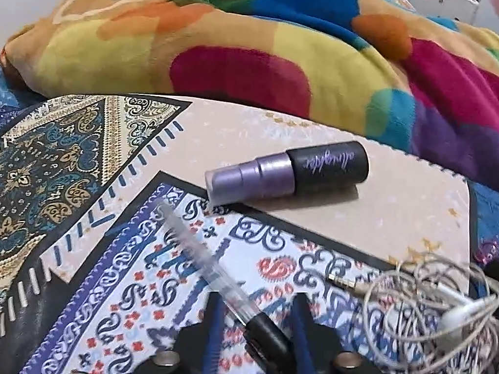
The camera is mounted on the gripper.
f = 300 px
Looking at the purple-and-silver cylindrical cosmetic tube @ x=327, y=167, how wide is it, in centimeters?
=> Something like 2.1 cm.
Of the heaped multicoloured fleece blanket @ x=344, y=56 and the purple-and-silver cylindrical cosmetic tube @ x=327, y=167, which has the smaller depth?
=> The nearer one is the purple-and-silver cylindrical cosmetic tube.
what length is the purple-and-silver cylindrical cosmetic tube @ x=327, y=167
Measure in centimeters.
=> That's around 8.4 cm.
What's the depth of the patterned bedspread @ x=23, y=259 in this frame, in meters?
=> Roughly 0.130 m.
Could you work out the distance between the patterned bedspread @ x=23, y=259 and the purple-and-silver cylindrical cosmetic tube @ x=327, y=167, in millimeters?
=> Just about 174 mm.
